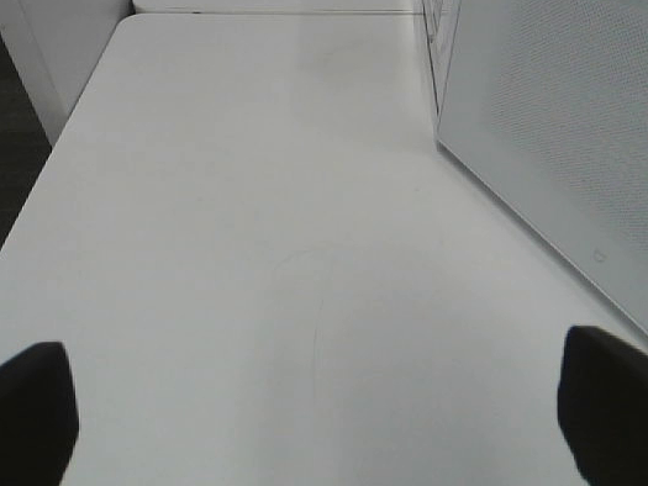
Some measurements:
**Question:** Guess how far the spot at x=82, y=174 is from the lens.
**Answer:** Approximately 0.526m

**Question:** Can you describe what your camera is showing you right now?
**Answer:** I'm looking down at a plain, pale surface with nothing lying on it. A grey panel with a fine dotted texture stands along the right side, and there are light-coloured edges at the back and left. My two dark gripper fingers show at the lower corners.

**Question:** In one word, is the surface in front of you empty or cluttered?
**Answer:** Empty

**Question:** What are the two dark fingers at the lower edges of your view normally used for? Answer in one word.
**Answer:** Gripping

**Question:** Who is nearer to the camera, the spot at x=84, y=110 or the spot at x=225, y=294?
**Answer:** The spot at x=225, y=294

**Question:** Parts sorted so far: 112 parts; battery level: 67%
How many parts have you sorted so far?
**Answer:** 112 parts

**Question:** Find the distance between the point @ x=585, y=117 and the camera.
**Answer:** Approximately 0.375m

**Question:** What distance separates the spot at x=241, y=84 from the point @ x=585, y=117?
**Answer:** Approximately 0.347m

